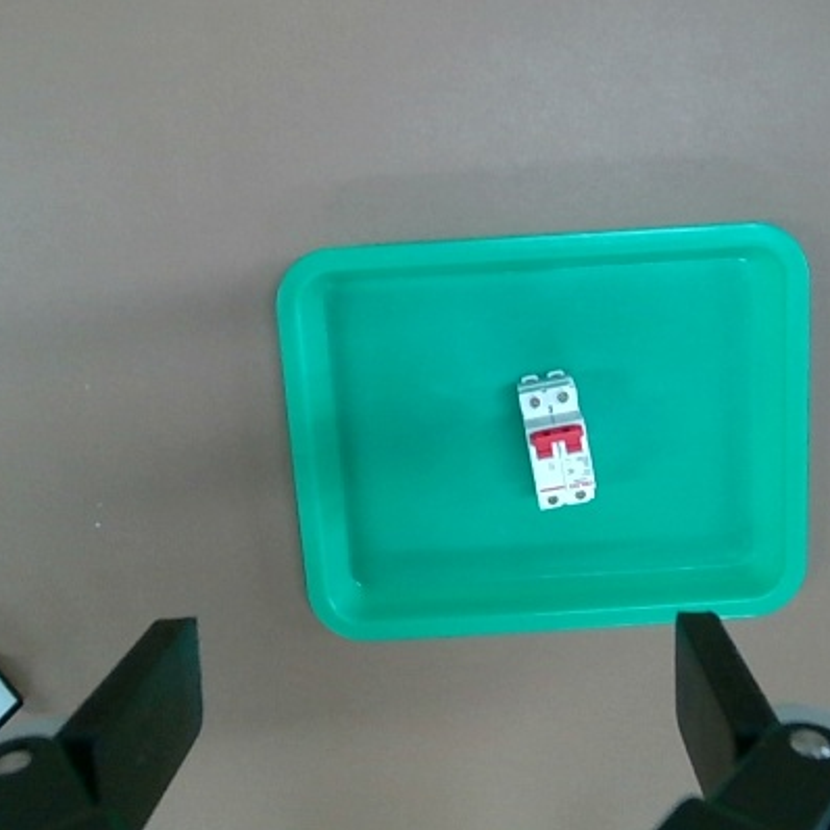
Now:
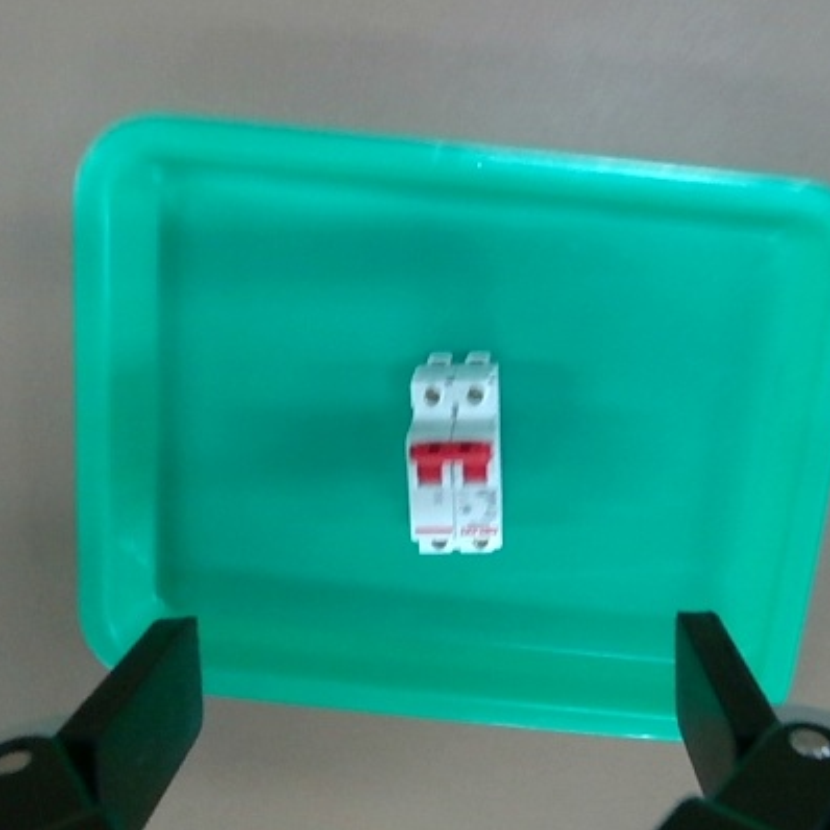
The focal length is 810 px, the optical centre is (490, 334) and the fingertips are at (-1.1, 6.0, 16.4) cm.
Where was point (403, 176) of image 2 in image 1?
[490, 261]
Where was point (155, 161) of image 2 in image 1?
[325, 277]
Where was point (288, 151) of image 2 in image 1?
[416, 257]
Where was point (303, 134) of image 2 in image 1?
[424, 245]
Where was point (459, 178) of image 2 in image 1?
[524, 255]
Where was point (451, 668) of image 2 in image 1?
[572, 589]
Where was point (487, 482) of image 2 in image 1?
[582, 451]
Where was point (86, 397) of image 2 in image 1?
[299, 441]
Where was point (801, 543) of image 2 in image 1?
[794, 465]
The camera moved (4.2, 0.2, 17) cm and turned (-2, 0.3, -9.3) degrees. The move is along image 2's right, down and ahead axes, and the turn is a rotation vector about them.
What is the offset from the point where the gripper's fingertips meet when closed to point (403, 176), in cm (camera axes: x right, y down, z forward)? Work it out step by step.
In image 1: (490, 261)
Lens distortion: small
Corrected for the turn = (490, 261) rotated by (2, -0.3, 9.3) degrees = (500, 233)
Parallax in x = 500 - 403 = 97 px
Pixels from centre = 500 - 490 = 10 px
Depth = (focal length × move right - pixels from centre × move ahead) / parallax = (810 × 4.2 - 10 × 17) / 97 = (3402 - 170) / 97 = 3232 / 97 = 33.3 cm
Right of the camera = (x - centre x) × depth / focal length = (403 - 490) × 33.3 / 810 = -3.6 cm
Down from the camera = (y - centre y) × depth / focal length = (176 - 334) × 33.3 / 810 = -6.5 cm
From the fingertips = (right, down, depth) - fingertips = (-3.6, -6.5, 33.3) - (-1.1, 6.0, 16.4) = (-2.5, -12.5, 16.9) cm
Is that point where the fingertips would close? no
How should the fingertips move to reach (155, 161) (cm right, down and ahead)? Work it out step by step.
In image 1: (325, 277)
Lens distortion: small
Corrected for the turn = (325, 277) rotated by (2, -0.3, 9.3) degrees = (334, 222)
Parallax in x = 334 - 155 = 179 px
Pixels from centre = 334 - 490 = -156 px
Depth = (focal length × move right - pixels from centre × move ahead) / parallax = (810 × 4.2 - (-156) × 17) / 179 = (3402 - (-2652)) / 179 = 6054 / 179 = 33.8 cm
Right of the camera = (x - centre x) × depth / focal length = (155 - 490) × 33.8 / 810 = -14.0 cm
Down from the camera = (y - centre y) × depth / focal length = (161 - 334) × 33.8 / 810 = -7.2 cm
From the fingertips = (right, down, depth) - fingertips = (-14.0, -7.2, 33.8) - (-1.1, 6.0, 16.4) = (-12.9, -13.2, 17.4) cm
Is that point where the fingertips would close? no
